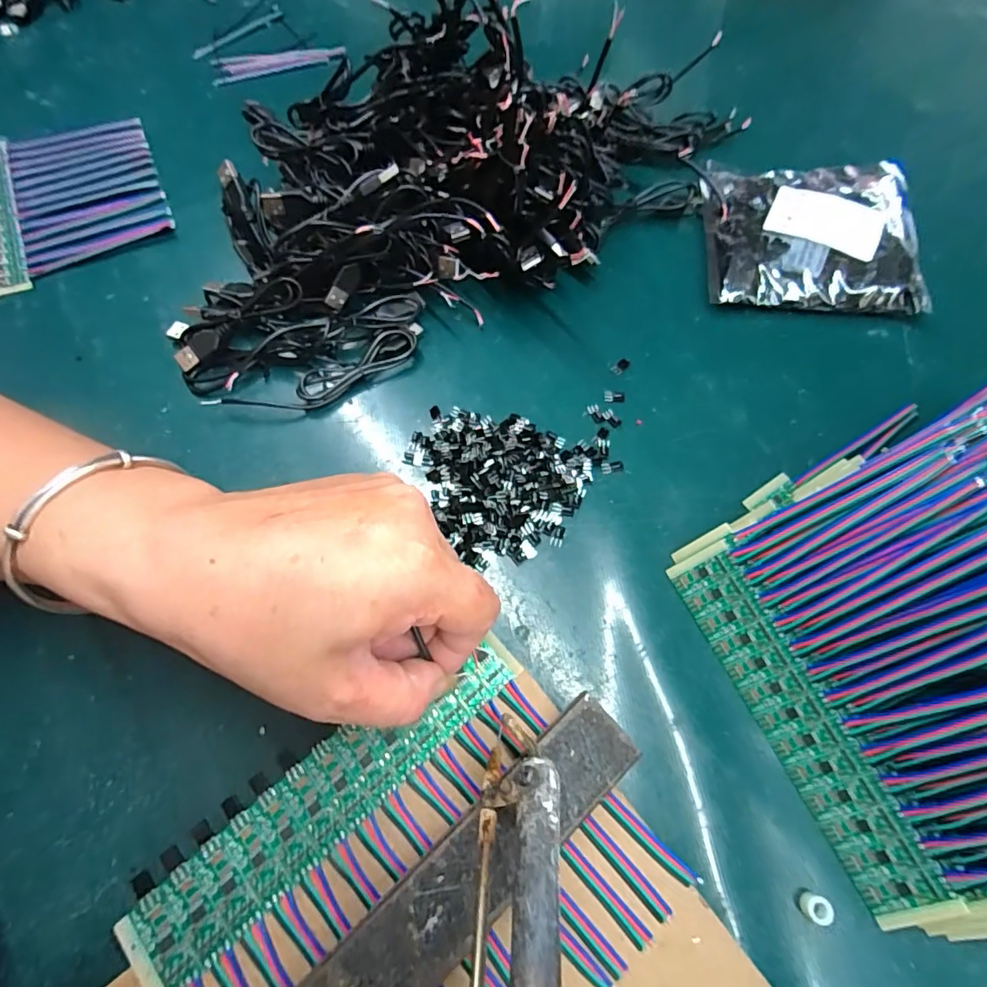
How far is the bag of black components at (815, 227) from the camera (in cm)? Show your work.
Opposite edges: (703, 234), (917, 234)
Actual size: about 14.6 cm
Size in pixels = 917 - 703 = 214 px
Focal length: about 530 px
Depth = focal length * actual size / size in pixels = 530 * 14.6 / 214 = 36.2 cm
